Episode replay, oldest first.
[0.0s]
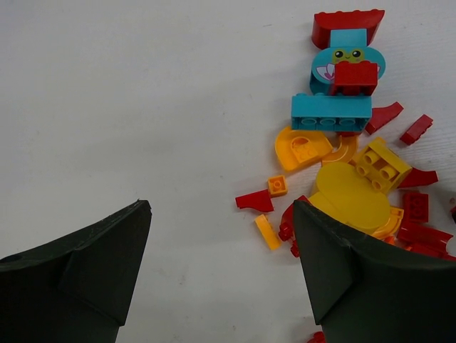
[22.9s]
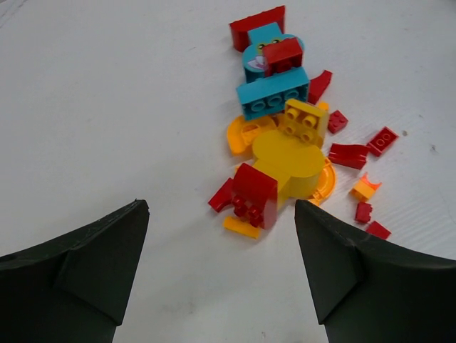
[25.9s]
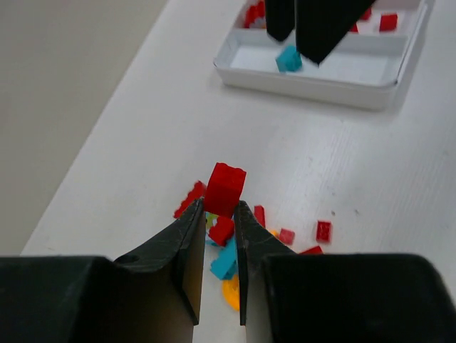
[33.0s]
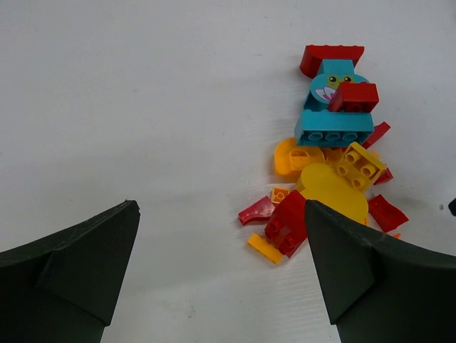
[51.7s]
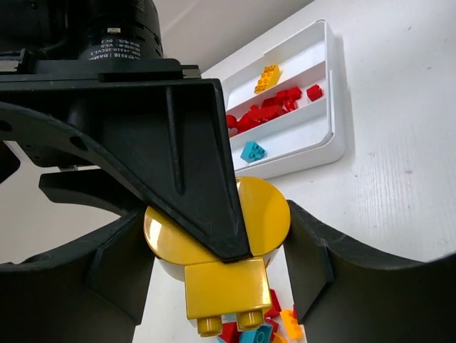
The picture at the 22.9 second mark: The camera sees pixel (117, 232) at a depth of eleven centimetres.
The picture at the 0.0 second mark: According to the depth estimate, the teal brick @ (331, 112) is twenty-three centimetres from the camera.
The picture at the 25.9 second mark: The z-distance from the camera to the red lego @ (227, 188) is thirteen centimetres.
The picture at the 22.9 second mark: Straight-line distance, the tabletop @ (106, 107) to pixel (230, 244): twenty-two centimetres.
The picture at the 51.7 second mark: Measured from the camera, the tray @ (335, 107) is thirty-nine centimetres away.
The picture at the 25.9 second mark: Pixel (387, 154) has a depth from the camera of thirty-four centimetres.
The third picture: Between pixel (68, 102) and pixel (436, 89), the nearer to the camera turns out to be pixel (436, 89).
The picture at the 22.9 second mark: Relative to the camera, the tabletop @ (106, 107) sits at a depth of thirty-three centimetres.
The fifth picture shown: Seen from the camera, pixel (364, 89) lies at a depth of forty-one centimetres.
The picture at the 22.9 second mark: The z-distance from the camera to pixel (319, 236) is eleven centimetres.
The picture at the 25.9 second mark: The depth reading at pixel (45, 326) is three centimetres.
